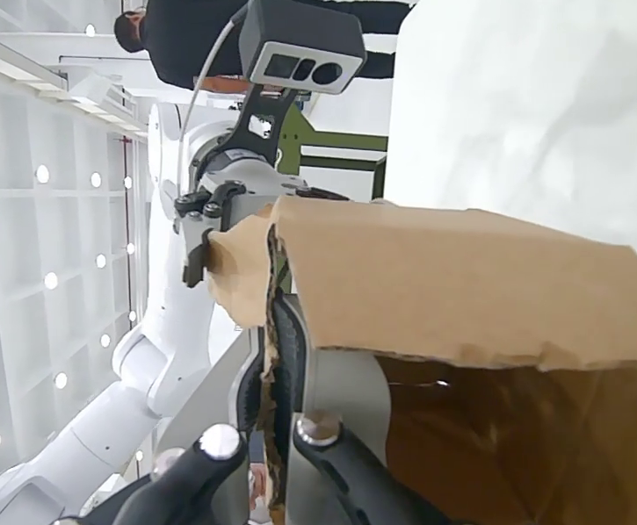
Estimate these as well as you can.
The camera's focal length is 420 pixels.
Input: I'd like to know which is nearer the camera: pixel column 20, row 384 or the carton at column 483, row 291. Reply in plain English.
Output: The carton at column 483, row 291 is closer.
Input: I'd like to know which is nearer the camera: pixel column 390, row 168 or pixel column 71, row 81. Reply in plain English.
Output: Pixel column 390, row 168 is closer.
Input: I'd like to know which is nearer the camera: pixel column 83, row 445 or pixel column 227, row 368. Reply in plain English.
Output: Pixel column 227, row 368 is closer.
